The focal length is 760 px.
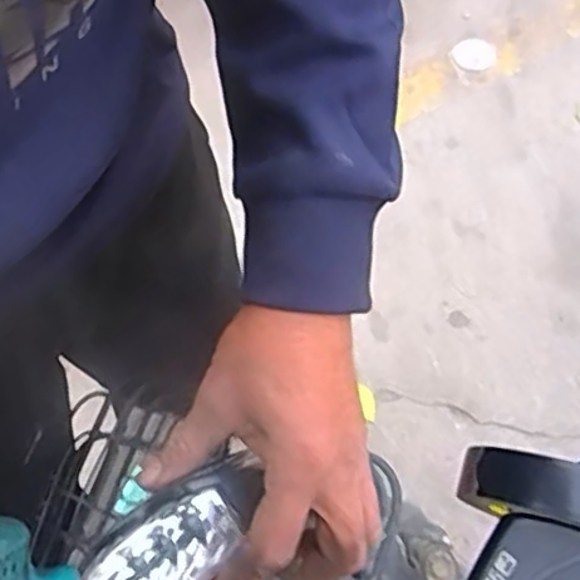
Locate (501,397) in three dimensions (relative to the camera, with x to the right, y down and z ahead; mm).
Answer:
(349, 176, 1311)

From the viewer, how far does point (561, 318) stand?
1.382m

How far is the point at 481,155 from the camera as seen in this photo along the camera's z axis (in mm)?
1538

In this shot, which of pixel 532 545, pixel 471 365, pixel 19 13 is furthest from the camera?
pixel 471 365

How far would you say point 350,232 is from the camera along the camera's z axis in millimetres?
368

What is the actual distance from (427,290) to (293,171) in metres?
1.086

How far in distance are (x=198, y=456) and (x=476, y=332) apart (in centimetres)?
106.2

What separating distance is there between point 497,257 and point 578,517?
1.262 metres

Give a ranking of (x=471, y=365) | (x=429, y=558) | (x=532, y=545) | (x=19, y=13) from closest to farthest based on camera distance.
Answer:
(x=19, y=13) → (x=532, y=545) → (x=429, y=558) → (x=471, y=365)

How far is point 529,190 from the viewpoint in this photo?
150.0 centimetres

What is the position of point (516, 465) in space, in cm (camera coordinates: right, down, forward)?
(6.6, 5.1, 23.3)

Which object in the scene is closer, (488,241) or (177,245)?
(177,245)

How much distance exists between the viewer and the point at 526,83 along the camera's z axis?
1625 mm

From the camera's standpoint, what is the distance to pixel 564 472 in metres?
0.226

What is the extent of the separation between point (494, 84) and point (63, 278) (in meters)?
1.310

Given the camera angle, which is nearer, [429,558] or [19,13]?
[19,13]

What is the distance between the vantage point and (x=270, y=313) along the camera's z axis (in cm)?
35.5

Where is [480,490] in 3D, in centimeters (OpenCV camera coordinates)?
(5.6, 6.0, 23.8)

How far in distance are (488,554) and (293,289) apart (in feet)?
0.526

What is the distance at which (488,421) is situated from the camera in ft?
4.232

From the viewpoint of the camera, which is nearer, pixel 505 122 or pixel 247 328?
pixel 247 328

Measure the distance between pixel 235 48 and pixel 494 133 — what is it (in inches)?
50.54

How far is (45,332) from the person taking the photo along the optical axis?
1.803ft
